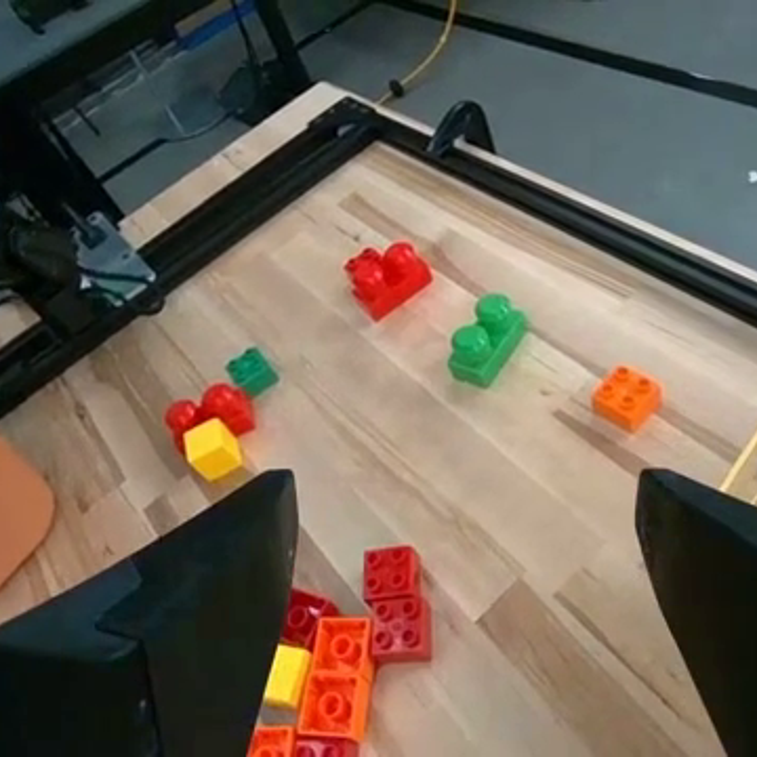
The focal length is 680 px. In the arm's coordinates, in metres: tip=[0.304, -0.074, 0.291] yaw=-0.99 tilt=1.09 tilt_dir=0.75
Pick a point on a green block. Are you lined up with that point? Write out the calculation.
Green block: at (488, 339)
Spot straight below the gripper: below the image
Error right in the image ≈ -0.040 m
Error up in the image ≈ 0.293 m
Image right, in the arm's axes = (cos(yaw), sin(yaw)) = (cos(-0.99), sin(-0.99)) = (0.549, -0.836)
Image up, in the arm's axes = (-sin(yaw), cos(yaw)) = (0.836, 0.549)
Move = error right × image right + error up × image up = -0.040 × (0.549, -0.836) + 0.293 × (0.836, 0.549) = (0.223, 0.194) m
Target = tip + move = (0.304, -0.074) + (0.223, 0.194) = (0.527, 0.120) m
Length of the move = √(0.223² + 0.194²) = 0.296 m
Lined up (within 0.02 m)? 0.296 ≥ 0.02, so no
